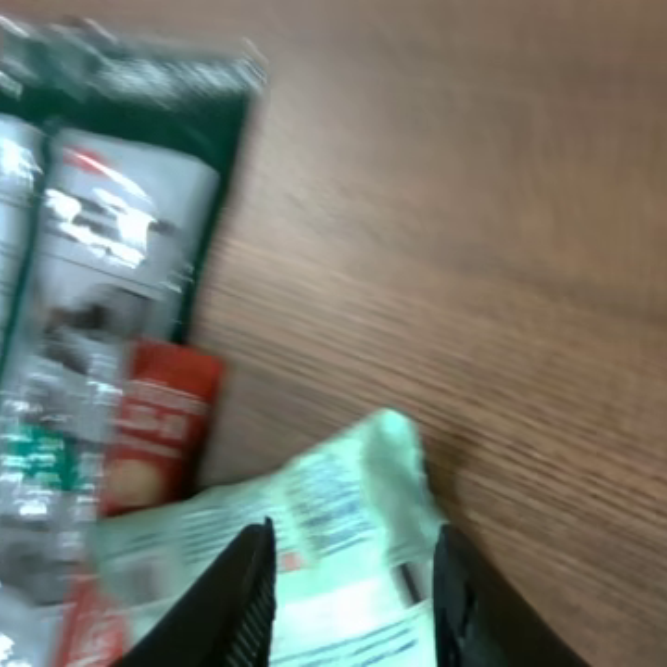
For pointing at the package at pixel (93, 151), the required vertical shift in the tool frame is up.
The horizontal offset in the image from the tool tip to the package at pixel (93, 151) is 10 cm to the left.
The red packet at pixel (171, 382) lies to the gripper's left.
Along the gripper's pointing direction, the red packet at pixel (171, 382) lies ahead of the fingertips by 11 cm.
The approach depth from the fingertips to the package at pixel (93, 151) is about 16 cm.
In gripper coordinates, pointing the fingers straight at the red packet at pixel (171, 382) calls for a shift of 6 cm to the left and 3 cm down.
